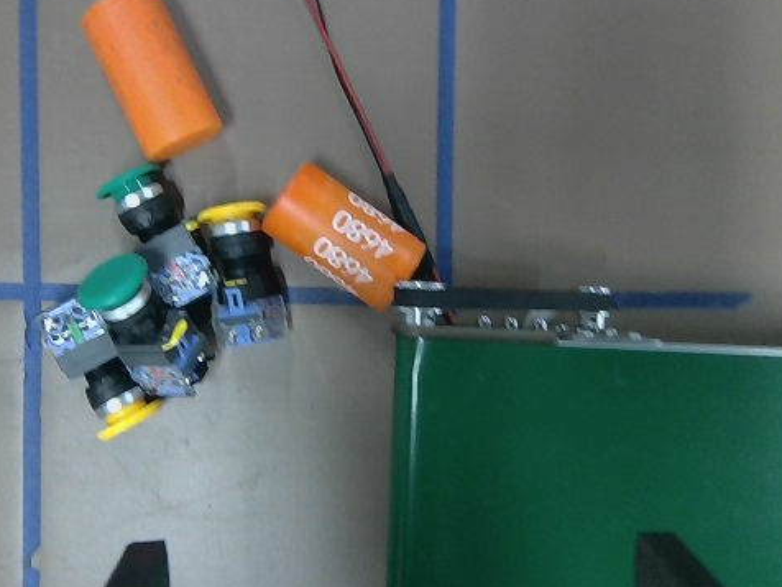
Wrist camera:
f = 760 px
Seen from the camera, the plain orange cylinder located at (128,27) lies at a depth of 39.2 cm.
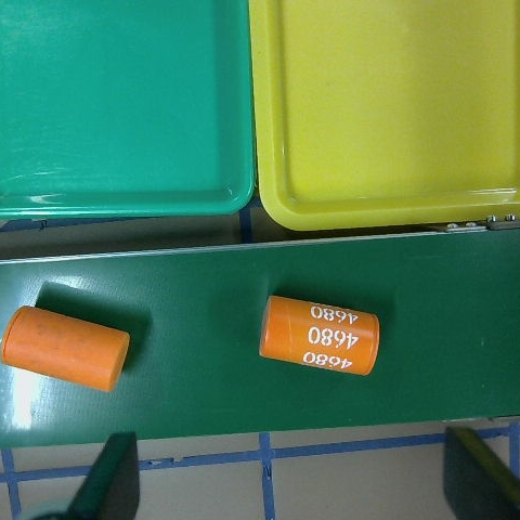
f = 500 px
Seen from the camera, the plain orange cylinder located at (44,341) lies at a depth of 37.3 cm.
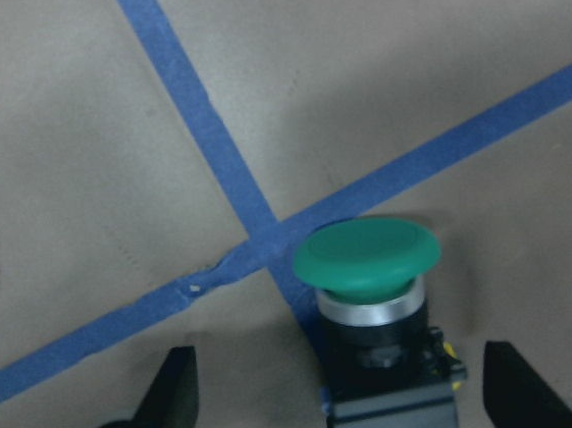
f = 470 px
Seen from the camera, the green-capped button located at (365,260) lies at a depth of 12.3 cm.
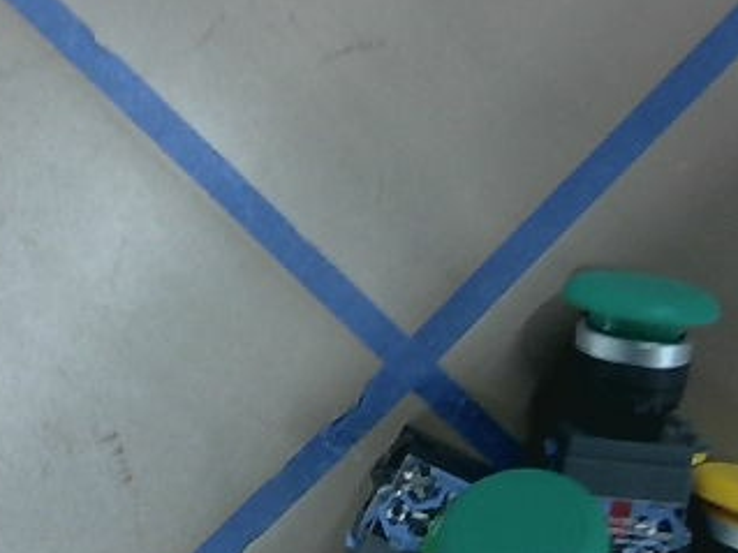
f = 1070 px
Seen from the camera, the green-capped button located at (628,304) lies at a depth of 26.0 cm.
